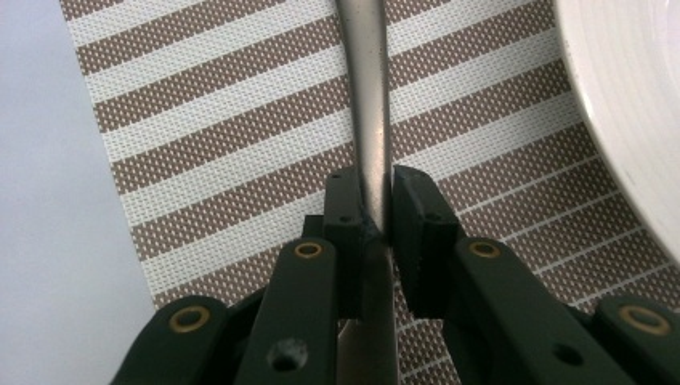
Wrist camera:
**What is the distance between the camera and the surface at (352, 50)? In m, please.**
Its depth is about 0.107 metres.

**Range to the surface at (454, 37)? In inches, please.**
4.7 inches.

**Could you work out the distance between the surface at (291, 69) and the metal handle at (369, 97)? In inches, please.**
I'd say 1.3 inches.

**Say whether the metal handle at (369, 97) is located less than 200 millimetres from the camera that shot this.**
yes

